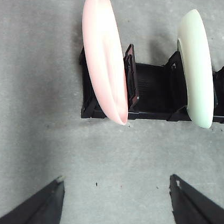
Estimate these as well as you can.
<question>Estimate the left/right move needed to align the gripper with the rack @ (156, 95). I need it in inches. No need to be exact. Reply in plain English.</question>
<answer>3 inches right to line up with the rack @ (156, 95).</answer>
<question>In gripper-forward terms, how far away is the rack @ (156, 95) from the tips (inches)? No need to be exact. Reply in plain English.</question>
<answer>About 14 inches, forward only.</answer>
